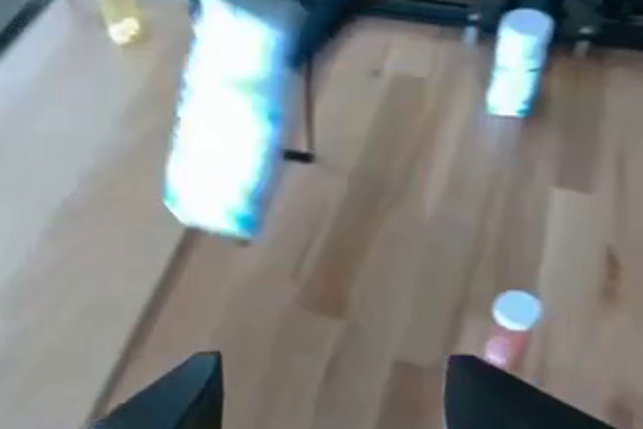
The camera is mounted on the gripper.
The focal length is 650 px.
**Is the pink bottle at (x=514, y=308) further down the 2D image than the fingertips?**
No.

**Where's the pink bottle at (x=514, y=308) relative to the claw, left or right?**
Right, as far as I can tell.

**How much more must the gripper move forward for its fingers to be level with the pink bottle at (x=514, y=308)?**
Looks like 27.6 cm.

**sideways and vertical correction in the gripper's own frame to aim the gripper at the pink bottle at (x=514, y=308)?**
It's 13.1 cm to the right and 10.3 cm down.

